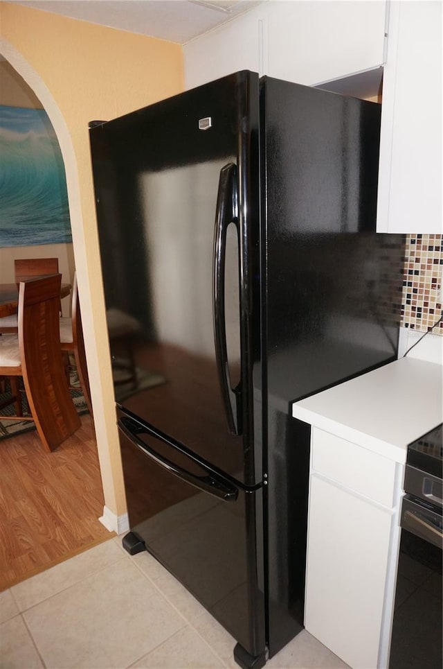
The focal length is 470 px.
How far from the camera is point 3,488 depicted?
2627 millimetres

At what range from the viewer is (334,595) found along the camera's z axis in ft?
4.82

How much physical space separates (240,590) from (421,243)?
4.37ft

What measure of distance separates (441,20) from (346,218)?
21.0 inches

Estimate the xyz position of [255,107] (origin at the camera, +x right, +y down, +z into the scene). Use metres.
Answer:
(0.08, -0.54, 1.13)

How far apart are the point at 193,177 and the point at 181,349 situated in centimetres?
52

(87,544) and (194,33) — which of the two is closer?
(194,33)

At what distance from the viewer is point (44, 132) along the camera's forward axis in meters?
4.34

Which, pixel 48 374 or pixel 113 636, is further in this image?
pixel 48 374

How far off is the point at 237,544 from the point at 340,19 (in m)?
1.60

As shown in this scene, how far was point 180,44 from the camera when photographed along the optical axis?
6.24ft

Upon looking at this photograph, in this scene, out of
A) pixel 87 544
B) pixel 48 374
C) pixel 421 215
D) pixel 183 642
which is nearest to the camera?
pixel 421 215

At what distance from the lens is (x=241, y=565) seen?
4.87 feet

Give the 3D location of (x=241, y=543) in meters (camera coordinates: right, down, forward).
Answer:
(0.06, 0.65, 1.46)

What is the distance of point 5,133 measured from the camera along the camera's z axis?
13.6 feet

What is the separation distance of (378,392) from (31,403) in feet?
7.24

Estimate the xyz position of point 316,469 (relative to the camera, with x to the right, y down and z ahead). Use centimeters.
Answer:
(29, 41, 143)

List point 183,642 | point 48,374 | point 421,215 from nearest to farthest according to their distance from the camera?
point 421,215, point 183,642, point 48,374

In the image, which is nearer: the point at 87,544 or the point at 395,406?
the point at 395,406

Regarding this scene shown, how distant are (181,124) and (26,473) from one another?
2.29 m

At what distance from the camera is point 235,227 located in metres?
1.19

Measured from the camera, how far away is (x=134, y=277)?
1608mm

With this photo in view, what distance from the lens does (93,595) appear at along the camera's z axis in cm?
188
